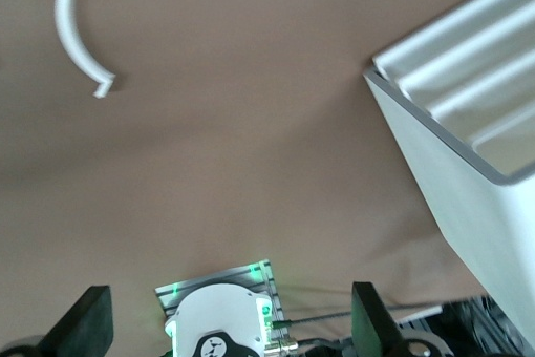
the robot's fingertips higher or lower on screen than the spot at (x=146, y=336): higher
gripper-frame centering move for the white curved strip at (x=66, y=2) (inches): left: 7.8 and up: 7.2
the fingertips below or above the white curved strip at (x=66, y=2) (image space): below
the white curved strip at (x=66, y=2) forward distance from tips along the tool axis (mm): 289
